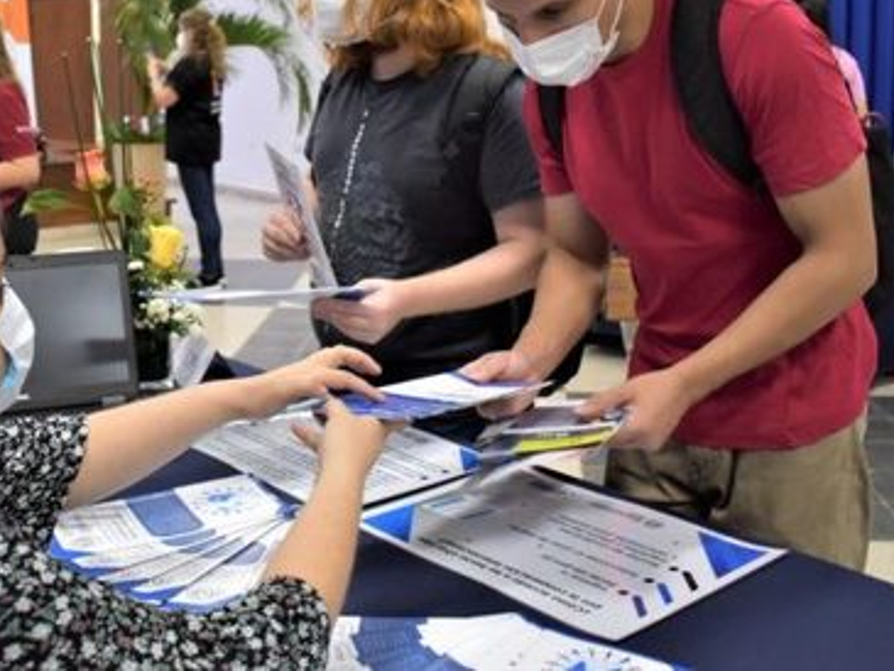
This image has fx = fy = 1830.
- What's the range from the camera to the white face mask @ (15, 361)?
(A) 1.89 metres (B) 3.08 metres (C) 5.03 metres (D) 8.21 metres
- A
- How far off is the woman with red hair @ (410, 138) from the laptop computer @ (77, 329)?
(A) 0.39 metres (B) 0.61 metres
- B
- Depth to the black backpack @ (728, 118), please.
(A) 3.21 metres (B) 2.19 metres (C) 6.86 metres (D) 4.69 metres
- B
